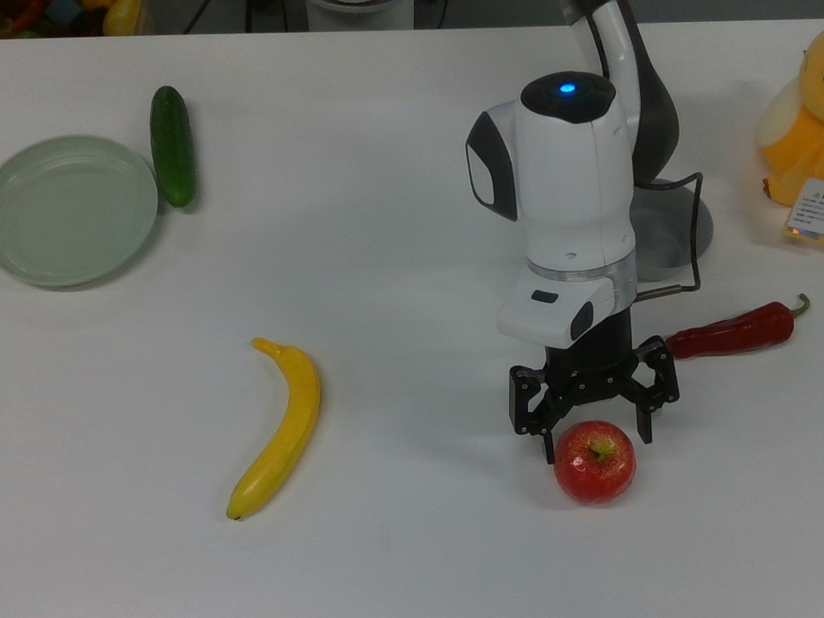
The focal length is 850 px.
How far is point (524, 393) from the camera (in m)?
0.746
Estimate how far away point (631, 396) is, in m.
0.756
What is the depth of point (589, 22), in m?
0.712
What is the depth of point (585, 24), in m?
0.719
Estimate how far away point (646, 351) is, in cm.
74.9
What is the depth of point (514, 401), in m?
0.768
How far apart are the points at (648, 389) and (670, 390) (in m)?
0.024
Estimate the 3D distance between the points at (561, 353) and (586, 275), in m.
0.087
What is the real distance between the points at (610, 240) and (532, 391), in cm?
16.6
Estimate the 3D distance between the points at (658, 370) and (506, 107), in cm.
26.7
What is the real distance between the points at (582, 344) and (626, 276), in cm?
6.8
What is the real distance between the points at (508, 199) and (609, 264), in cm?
9.8
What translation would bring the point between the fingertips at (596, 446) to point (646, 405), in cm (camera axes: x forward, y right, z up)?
-3.5, 3.9, 4.1
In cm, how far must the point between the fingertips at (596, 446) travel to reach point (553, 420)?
6.7
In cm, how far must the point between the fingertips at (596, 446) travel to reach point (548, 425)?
6.7
